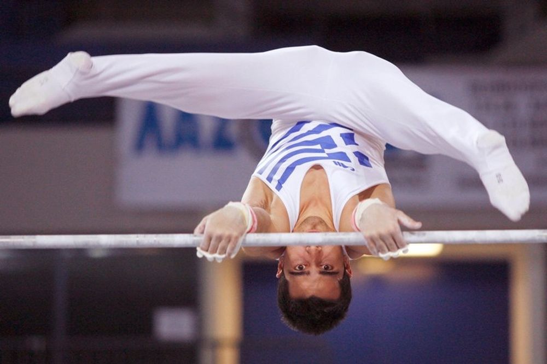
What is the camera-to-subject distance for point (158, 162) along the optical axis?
40.1ft

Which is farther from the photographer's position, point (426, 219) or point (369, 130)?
point (426, 219)

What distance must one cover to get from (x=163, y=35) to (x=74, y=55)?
8567 millimetres

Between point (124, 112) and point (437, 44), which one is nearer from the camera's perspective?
point (124, 112)

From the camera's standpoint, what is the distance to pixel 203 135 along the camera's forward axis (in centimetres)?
1232

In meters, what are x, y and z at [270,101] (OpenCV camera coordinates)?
(-0.01, -0.30, 6.12)

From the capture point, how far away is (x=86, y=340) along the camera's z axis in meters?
13.1

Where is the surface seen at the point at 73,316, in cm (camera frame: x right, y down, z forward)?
(-166, 111, 1371)

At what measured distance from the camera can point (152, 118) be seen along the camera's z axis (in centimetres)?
1230

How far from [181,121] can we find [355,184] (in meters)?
6.52

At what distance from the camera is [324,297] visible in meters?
5.66

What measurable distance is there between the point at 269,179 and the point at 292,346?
6.71m

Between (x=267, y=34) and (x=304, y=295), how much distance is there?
35.6ft

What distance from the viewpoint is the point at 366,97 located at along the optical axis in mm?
5848

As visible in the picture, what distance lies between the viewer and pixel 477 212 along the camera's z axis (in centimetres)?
1259

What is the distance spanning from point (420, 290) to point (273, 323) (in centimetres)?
134

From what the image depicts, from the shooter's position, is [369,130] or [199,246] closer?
[199,246]

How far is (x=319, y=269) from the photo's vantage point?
18.5 ft

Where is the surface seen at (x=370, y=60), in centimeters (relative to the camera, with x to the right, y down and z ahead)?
(34, -43, 591)

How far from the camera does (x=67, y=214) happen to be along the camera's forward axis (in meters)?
13.0

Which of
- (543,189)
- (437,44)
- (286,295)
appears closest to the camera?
(286,295)

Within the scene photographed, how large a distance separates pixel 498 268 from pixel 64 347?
14.5 feet

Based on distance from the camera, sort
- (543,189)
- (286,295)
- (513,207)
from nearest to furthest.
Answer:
(513,207), (286,295), (543,189)
